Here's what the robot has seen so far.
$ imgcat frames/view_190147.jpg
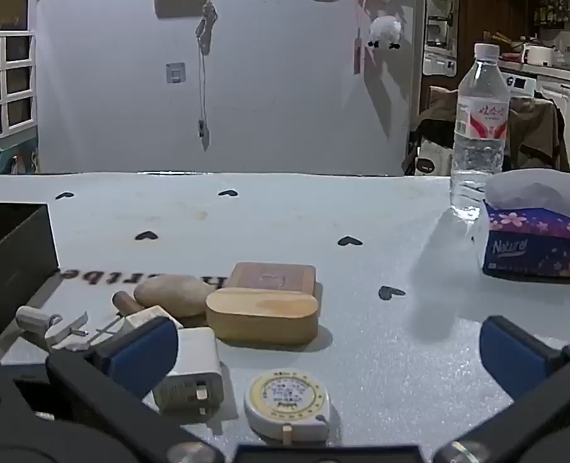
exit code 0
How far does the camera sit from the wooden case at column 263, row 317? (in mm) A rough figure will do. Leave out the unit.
341
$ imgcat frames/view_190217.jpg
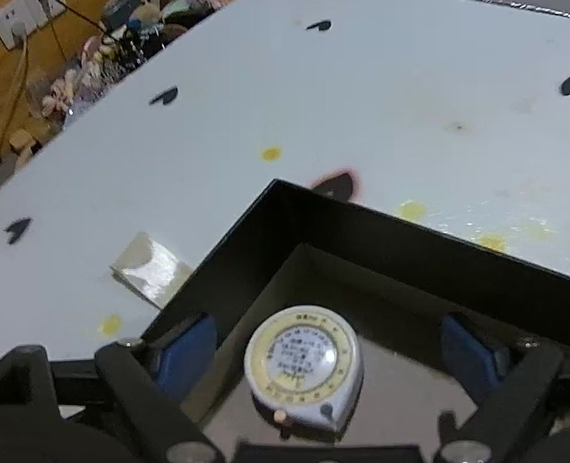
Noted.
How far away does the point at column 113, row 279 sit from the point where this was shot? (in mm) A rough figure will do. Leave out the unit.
289
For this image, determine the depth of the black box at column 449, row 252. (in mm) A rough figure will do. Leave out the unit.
168
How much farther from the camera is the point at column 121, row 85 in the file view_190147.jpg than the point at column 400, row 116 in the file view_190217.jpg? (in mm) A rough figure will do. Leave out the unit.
936
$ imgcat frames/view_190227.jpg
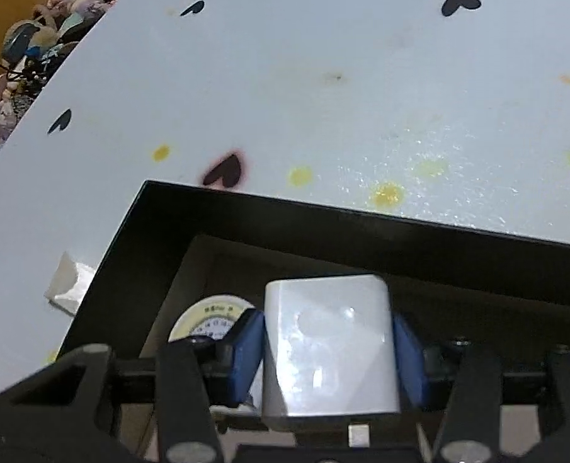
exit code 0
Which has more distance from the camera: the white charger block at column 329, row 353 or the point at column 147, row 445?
point at column 147, row 445
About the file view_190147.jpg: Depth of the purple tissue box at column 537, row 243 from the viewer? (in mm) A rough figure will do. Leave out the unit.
408
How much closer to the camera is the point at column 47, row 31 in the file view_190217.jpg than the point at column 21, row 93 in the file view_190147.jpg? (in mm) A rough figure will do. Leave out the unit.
300
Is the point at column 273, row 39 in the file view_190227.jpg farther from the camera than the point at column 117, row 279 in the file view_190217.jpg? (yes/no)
Yes
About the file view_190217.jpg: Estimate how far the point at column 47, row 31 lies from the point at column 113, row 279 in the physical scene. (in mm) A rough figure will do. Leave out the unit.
848
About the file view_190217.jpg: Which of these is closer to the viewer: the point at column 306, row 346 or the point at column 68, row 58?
point at column 306, row 346
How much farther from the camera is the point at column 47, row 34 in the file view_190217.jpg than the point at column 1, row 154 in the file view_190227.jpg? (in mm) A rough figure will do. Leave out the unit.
452
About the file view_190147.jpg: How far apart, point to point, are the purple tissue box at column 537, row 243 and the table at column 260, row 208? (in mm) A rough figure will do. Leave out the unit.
347
